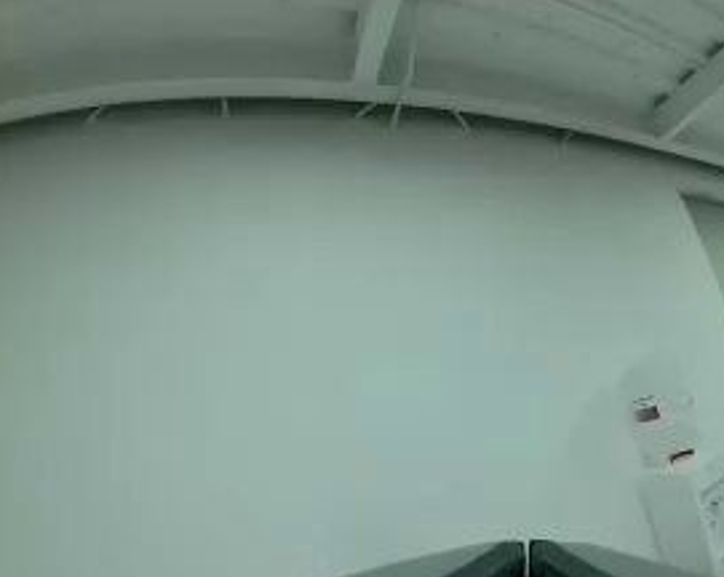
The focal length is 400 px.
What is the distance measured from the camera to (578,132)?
2557mm

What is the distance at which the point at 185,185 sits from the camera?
1885mm

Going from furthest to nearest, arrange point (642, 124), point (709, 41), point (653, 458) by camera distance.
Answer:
point (642, 124), point (709, 41), point (653, 458)

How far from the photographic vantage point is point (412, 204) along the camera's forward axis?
202.3 cm

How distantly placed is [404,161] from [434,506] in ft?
5.435

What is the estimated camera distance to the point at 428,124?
2278 mm

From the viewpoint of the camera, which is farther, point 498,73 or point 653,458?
point 498,73

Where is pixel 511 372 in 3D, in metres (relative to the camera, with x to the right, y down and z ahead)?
(0.658, 0.379, 1.717)

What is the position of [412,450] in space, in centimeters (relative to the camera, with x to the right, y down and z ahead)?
(17.1, 63.3, 152.9)

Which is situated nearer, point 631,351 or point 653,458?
point 653,458

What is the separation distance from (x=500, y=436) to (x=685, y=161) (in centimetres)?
316.8

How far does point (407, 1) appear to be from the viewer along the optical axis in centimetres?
180.8

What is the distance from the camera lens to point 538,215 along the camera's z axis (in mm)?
2146

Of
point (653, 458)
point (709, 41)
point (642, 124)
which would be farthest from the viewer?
point (642, 124)

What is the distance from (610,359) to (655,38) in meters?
2.040

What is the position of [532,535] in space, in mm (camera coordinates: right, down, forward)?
(653, 1055, 1406)

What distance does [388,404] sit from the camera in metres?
1.600

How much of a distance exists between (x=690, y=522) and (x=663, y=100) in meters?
2.920

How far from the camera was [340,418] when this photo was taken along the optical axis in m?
1.557

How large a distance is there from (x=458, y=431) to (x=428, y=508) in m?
0.339

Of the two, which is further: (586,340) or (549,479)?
(586,340)

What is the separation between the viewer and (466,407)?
162.6cm

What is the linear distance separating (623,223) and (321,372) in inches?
82.44
